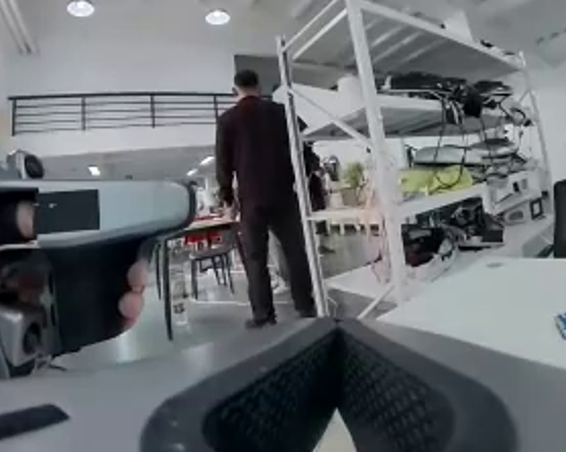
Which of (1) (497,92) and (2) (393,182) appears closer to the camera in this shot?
(2) (393,182)

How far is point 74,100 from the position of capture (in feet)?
19.778

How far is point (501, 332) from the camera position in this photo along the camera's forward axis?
0.569 metres

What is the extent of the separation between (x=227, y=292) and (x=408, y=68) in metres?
2.683

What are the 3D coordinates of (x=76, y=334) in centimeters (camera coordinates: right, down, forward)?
(-12.7, 7.0, 17.6)

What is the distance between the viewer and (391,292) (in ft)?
3.755

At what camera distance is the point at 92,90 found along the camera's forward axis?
20.103 ft

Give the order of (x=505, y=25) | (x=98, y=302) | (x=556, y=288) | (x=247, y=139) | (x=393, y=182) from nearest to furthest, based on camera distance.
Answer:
(x=98, y=302) → (x=556, y=288) → (x=393, y=182) → (x=247, y=139) → (x=505, y=25)

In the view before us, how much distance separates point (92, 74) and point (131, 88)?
37.83 inches

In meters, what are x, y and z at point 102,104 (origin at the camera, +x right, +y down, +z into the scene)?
(-4.205, -2.578, 6.320)

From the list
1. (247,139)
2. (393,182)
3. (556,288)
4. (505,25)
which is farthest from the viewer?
(505,25)

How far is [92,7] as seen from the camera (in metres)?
4.804

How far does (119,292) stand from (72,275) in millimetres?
30

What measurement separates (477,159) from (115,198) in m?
1.858

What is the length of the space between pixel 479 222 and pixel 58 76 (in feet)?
26.840

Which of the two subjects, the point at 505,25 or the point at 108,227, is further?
the point at 505,25

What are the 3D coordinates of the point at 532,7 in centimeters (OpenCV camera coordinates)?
(298.4, -257.9, 235.4)

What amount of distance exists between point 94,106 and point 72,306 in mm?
7850

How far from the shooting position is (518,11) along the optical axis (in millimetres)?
2475

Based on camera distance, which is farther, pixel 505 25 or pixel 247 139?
pixel 505 25

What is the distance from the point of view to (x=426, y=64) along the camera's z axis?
172.4 centimetres

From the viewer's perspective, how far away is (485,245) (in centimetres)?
150.8

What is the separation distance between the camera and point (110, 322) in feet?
0.607
